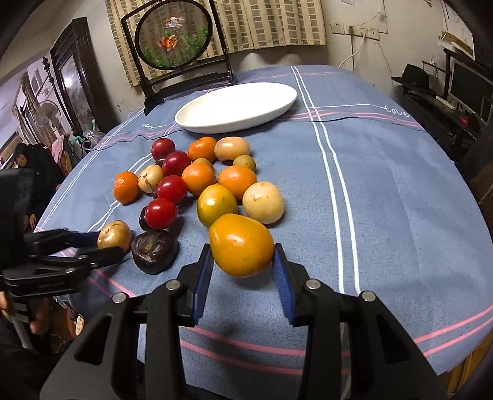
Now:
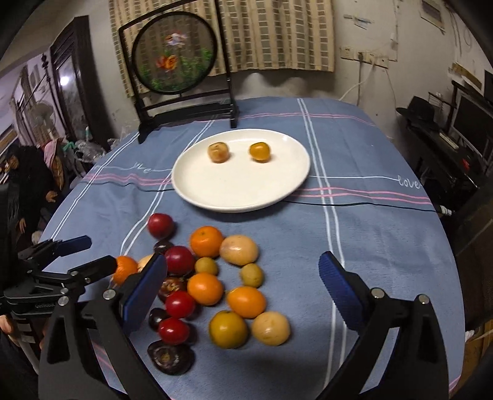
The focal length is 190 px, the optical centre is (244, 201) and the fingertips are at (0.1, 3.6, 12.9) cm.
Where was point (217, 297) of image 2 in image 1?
[208, 182]
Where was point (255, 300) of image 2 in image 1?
[246, 176]
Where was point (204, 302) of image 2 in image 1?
[195, 187]
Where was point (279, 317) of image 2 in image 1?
[270, 184]
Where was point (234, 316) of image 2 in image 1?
[223, 187]
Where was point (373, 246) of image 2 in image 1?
[364, 146]
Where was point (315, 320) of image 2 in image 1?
[312, 197]
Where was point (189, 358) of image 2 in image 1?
[172, 245]
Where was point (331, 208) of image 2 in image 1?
[319, 123]
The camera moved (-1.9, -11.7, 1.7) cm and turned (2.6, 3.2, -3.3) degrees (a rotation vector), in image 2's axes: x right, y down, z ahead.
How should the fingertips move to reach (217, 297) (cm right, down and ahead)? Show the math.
In image 1: (208, 182)
Lens distortion: too large to triangulate
Depth ≈ 18.2 cm
Right of the camera ≈ -2.9 cm
Down from the camera ≈ 10.3 cm
Offset = (right, down, depth) - fingertips = (-2.9, 10.3, 18.2) - (0.1, 3.6, 12.9) = (-3.0, 6.7, 5.3) cm
Would the fingertips close on that exact spot? no
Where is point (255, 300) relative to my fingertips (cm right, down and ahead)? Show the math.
In image 1: (246, 176)
Lens distortion: too large to triangulate
Depth ≈ 16.8 cm
Right of the camera ≈ 1.1 cm
Down from the camera ≈ 9.7 cm
Offset = (right, down, depth) - fingertips = (1.1, 9.7, 16.8) - (0.1, 3.6, 12.9) = (1.0, 6.1, 3.9) cm
Would the fingertips close on that exact spot? no
